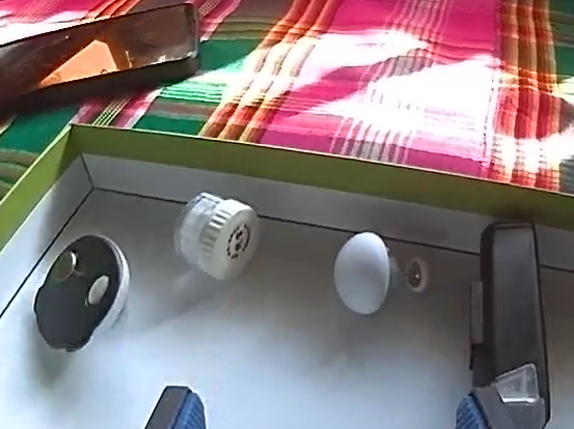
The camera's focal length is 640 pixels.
(1) When shrinking the frame from the left edge only, which survives the crop longest, the white cap @ column 216, row 232 or the white ball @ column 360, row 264?
Solution: The white ball
(2) Suppose the white cap @ column 216, row 232 is dragged straight away from the white ball. Which way does it move in the camera's view, right or left?
Solution: Left
